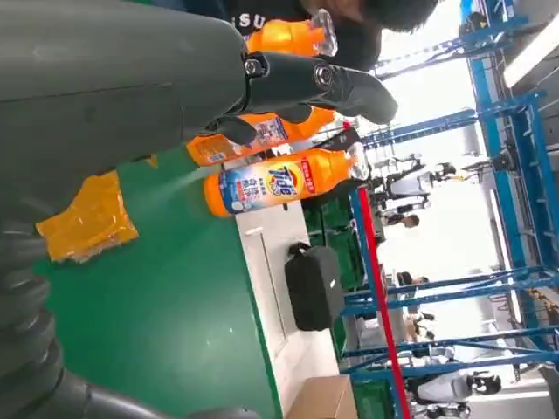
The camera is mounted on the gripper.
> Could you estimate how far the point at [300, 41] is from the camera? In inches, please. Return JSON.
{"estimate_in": 20.3}
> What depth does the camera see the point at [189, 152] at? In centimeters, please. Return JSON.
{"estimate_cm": 64.7}
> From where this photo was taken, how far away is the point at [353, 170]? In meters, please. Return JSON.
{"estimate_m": 0.629}
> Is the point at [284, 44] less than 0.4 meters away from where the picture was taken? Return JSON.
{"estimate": false}
